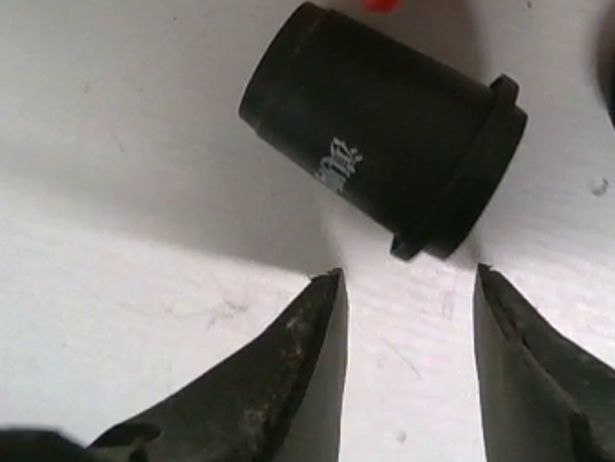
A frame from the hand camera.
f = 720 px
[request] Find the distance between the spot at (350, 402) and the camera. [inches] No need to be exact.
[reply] 7 inches.
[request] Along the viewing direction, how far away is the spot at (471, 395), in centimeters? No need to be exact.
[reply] 17 centimeters.
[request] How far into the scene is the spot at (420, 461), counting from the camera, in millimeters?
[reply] 180 millimeters.
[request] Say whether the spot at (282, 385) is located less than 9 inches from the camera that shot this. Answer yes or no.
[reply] Yes.
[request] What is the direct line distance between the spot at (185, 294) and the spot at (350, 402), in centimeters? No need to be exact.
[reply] 5 centimeters.
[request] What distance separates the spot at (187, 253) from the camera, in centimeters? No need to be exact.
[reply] 16 centimeters.
